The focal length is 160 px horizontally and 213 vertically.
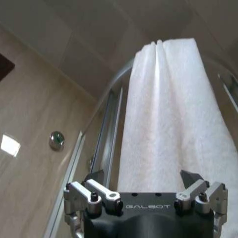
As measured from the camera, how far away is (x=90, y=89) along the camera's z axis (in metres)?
1.355

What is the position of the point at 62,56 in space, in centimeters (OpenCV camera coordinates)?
(-41.9, -35.1, 124.8)

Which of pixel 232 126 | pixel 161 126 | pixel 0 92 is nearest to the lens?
pixel 161 126

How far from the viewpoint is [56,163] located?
95.7cm

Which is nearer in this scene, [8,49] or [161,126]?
[161,126]

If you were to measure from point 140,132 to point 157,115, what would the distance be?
5.6 centimetres

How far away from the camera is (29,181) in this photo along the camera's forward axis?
32.71 inches

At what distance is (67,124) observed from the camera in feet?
3.710

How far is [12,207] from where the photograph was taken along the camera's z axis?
0.744 metres

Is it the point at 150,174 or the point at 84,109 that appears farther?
the point at 84,109

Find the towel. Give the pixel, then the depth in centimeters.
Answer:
(172, 129), 36.4 centimeters

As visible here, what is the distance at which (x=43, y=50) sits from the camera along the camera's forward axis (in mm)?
1246

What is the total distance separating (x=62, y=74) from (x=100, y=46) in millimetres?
365

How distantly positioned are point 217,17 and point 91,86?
96.3 centimetres

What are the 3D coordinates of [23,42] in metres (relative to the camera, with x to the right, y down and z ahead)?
(-0.686, -0.416, 1.235)

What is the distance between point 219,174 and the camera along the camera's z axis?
0.293 meters

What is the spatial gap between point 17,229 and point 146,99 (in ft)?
2.274

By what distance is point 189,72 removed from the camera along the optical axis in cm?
48.7
